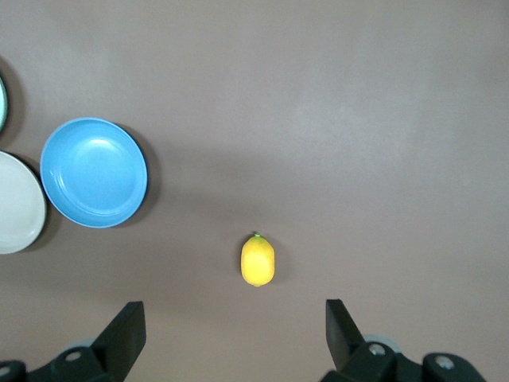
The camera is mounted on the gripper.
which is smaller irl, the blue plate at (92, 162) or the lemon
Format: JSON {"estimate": "lemon"}
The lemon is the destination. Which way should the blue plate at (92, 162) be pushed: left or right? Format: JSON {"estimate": "right"}
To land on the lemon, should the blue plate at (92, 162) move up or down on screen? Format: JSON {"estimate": "down"}
